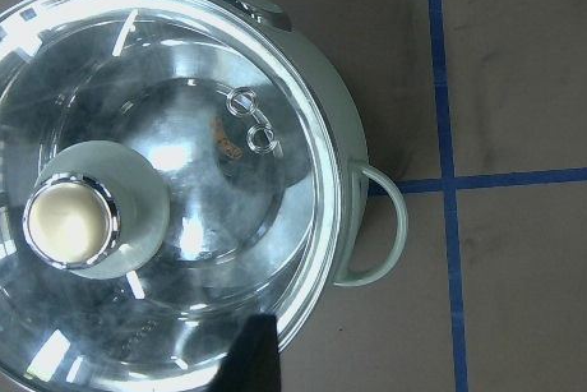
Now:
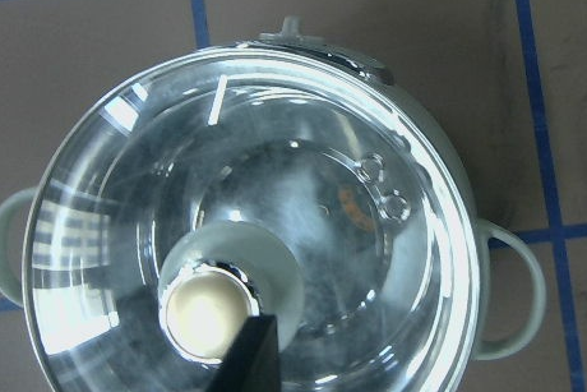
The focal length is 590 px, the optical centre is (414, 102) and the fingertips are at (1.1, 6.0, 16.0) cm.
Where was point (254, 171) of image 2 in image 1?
[154, 107]
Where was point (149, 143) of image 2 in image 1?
[48, 69]
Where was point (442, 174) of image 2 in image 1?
[316, 116]
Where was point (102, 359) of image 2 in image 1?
[3, 284]
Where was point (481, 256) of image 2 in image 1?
[350, 194]
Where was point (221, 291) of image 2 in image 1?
[84, 204]
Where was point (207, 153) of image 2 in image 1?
[109, 86]
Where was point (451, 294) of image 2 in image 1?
[318, 228]
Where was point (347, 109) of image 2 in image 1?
[235, 48]
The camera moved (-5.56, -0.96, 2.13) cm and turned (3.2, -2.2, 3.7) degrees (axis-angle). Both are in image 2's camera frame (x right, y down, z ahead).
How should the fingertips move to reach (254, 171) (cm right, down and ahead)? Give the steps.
Match in image 1: (154, 107)
Lens distortion: small
Without the rotation = (154, 107) rotated by (-3.2, 2.2, -3.7) degrees = (182, 155)
Parallax in x = 182 - 254 = -72 px
Pixels from centre = 182 - 414 = -232 px
Depth = (focal length * move right - pixels from centre * move ahead) / parallax = (590 * (-5.56) - (-232) * 2.13) / (-72) = (-3280.4 - (-494.16)) / (-72) = -2786.24 / (-72) = 38.7 cm
Right of the camera = (x - centre x) * depth / focal length = (254 - 414) * 38.7 / 590 = -10.5 cm
Down from the camera = (y - centre y) * depth / focal length = (171 - 102) * 38.7 / 590 = 4.5 cm
From the fingertips = (right, down, depth) - fingertips = (-10.5, 4.5, 38.7) - (1.1, 6.0, 16.0) = (-11.6, -1.5, 22.7) cm
Between the fingers? no
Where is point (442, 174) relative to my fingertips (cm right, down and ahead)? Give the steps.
Match in image 1: (316, 116)
Lens distortion: small
Without the rotation = (316, 116) rotated by (-3.2, 2.2, -3.7) degrees = (341, 154)
Parallax in x = 341 - 442 = -101 px
Pixels from centre = 341 - 414 = -73 px
Depth = (focal length * move right - pixels from centre * move ahead) / parallax = (590 * (-5.56) - (-73) * 2.13) / (-101) = (-3280.4 - (-155.49)) / (-101) = -3124.91 / (-101) = 30.9 cm
Right of the camera = (x - centre x) * depth / focal length = (442 - 414) * 30.9 / 590 = 1.5 cm
Down from the camera = (y - centre y) * depth / focal length = (174 - 102) * 30.9 / 590 = 3.8 cm
From the fingertips = (right, down, depth) - fingertips = (1.5, 3.8, 30.9) - (1.1, 6.0, 16.0) = (0.4, -2.2, 14.9) cm
Between the fingers? no
